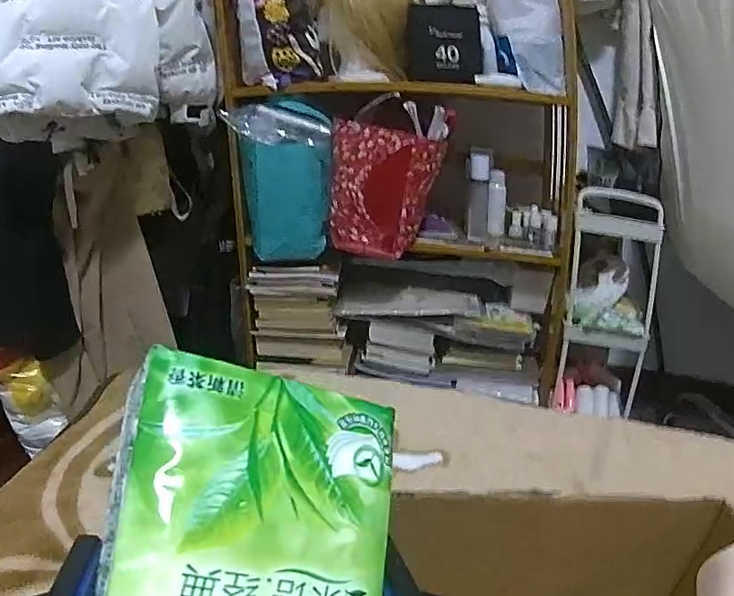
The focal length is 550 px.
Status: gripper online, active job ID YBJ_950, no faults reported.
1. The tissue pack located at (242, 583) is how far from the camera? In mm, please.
78 mm
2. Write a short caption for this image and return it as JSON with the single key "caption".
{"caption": "A green packet with a leaf design held up in front of a cluttered shelf"}
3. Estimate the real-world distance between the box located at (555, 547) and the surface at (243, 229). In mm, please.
982 mm
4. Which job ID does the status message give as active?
YBJ_950
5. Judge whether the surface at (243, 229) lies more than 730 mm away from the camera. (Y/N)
Y
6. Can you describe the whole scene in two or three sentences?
A green plastic packet printed with leaves is held in the foreground, next to an open cardboard box and a brown patterned cloth. Behind it, a wooden shelf holds bags, bottles and stacks of books and papers. Clothes hang on the left, and a small white rack stands on the right.
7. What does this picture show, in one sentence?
It shows a cluttered room with a wooden shelf, hanging clothes and an open cardboard box, with a bright green packet up close.
